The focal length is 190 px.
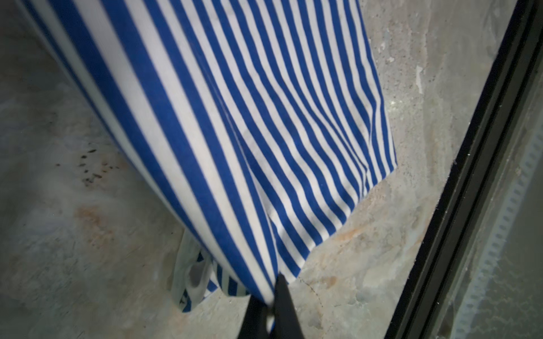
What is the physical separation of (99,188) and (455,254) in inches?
13.48

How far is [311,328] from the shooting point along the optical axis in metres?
0.172

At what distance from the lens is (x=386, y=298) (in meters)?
0.196

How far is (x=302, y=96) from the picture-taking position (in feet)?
0.423

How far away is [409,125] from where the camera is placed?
0.174 metres

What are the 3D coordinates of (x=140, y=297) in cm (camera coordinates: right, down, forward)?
(-8.4, 7.6, 12.5)

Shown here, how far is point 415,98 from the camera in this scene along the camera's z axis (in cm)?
17.1

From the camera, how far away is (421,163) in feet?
0.606

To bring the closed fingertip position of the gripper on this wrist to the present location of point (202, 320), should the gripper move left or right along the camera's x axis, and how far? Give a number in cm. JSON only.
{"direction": "left", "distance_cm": 4.7}

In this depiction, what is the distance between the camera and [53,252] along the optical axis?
0.352ft

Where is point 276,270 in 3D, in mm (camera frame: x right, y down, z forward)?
(4, 40, 84)

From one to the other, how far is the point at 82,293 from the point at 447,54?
0.332 metres

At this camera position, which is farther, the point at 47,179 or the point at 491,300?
the point at 491,300

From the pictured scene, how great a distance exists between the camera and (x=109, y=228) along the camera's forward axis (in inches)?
4.49

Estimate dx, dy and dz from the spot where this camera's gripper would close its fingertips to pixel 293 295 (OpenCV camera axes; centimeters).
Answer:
(2.2, 4.5, 6.7)

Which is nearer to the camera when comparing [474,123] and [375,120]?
[375,120]

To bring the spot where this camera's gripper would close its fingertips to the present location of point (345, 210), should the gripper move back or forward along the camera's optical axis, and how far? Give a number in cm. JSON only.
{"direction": "forward", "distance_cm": 4.7}

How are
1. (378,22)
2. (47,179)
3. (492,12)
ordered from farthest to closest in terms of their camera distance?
(492,12), (378,22), (47,179)

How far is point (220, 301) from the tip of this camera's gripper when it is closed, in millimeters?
70

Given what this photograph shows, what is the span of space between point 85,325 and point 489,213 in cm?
38.7

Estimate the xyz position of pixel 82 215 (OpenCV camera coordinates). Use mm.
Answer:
(-107, 23, 109)

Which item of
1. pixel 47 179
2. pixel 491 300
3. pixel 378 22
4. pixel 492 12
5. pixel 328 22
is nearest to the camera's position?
pixel 47 179

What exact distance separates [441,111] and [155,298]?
0.282 m

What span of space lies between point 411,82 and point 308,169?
12.9 cm

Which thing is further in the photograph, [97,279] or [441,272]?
[441,272]

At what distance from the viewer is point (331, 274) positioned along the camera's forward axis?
0.170 m

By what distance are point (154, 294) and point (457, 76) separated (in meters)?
0.310
